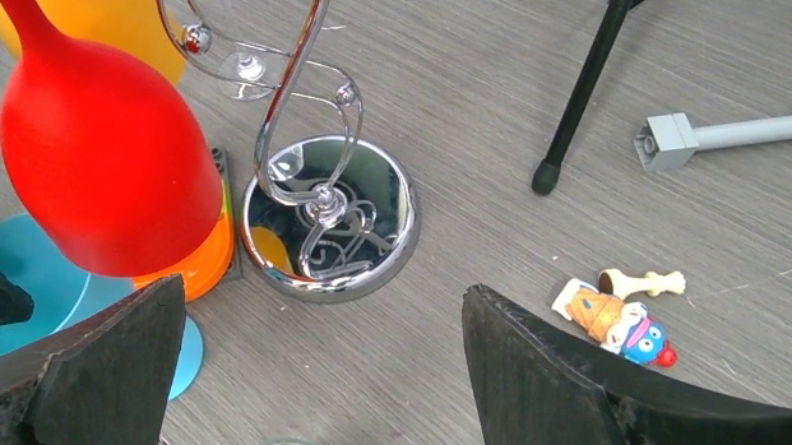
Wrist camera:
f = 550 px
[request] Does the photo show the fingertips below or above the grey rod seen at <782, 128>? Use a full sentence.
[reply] In the photo, the fingertips are below the grey rod seen at <782, 128>.
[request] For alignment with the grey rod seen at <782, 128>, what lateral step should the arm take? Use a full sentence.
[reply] In the left-right direction, the grey rod seen at <782, 128> is displaced from the claw by 34.7 cm to the right.
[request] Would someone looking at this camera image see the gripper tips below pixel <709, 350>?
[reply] No.
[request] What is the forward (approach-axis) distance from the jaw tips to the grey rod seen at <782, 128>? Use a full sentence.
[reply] The remaining forward travel before the fingers are even with the grey rod seen at <782, 128> is 24.3 cm.
